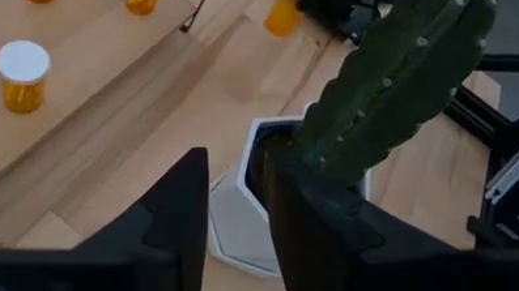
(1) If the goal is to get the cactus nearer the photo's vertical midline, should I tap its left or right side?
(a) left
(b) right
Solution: b
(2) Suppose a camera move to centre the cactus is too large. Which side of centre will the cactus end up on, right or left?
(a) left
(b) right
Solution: a
